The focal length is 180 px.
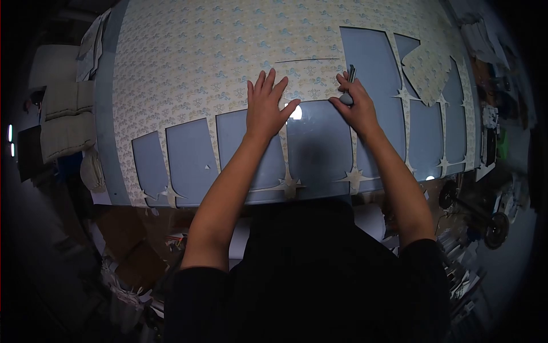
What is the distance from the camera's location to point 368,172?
0.439 m

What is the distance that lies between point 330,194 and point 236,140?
29.4cm

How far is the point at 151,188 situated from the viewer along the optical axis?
512 millimetres

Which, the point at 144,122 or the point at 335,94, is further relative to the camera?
the point at 144,122

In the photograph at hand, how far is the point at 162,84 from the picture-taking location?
0.420m

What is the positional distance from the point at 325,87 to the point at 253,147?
234 millimetres

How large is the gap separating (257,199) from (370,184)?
32.4 cm

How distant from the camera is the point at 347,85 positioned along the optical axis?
1.109ft

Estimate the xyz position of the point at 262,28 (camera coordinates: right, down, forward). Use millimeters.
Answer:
(-31, -378, 360)

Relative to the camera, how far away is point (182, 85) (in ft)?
1.374

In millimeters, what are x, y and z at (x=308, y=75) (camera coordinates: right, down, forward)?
(85, -233, 390)

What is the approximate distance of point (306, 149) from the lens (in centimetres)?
44.0

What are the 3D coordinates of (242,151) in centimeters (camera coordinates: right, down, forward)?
(-6.7, -3.7, 37.1)

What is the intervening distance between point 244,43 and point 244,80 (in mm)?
113

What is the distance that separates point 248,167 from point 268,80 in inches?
8.31

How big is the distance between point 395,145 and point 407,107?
4.87 inches

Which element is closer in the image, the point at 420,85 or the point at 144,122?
the point at 420,85

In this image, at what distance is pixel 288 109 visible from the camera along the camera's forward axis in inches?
15.67

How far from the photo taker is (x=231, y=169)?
35.1 centimetres

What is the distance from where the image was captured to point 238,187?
337mm
